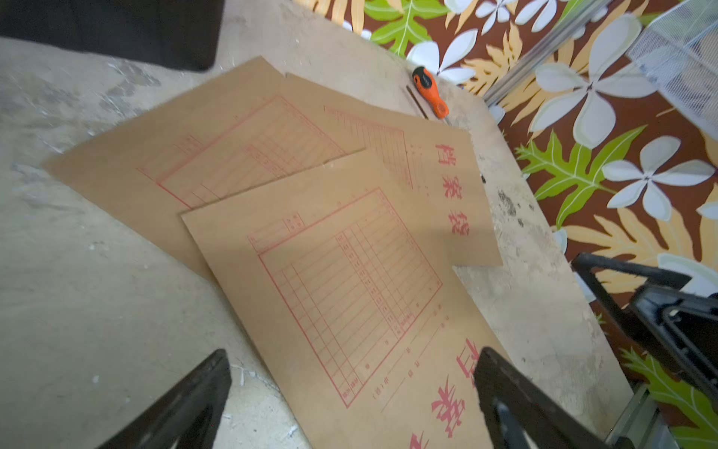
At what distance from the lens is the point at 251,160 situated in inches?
9.68

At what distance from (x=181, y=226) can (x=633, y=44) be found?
87.8 centimetres

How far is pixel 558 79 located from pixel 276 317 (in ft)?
2.778

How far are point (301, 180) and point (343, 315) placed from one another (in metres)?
0.135

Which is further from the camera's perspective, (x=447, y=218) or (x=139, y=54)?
(x=447, y=218)

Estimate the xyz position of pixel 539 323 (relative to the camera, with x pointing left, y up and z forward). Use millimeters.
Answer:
(-292, -154, 400)

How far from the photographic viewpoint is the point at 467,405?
26.2 cm

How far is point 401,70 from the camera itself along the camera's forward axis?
522 mm

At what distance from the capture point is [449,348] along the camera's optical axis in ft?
0.910

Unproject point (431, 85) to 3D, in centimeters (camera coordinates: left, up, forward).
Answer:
(-15.0, 25.4, 50.4)

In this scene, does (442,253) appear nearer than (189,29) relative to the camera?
No

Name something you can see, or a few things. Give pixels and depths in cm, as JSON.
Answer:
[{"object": "file bag", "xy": [349, 271], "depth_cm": 25.0}]

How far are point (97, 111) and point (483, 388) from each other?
30.8 centimetres

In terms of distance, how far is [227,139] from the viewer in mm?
243

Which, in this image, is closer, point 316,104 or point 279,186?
point 279,186

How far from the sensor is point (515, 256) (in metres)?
0.448

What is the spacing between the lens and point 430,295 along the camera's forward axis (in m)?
0.294

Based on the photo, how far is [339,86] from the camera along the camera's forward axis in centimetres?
38.6
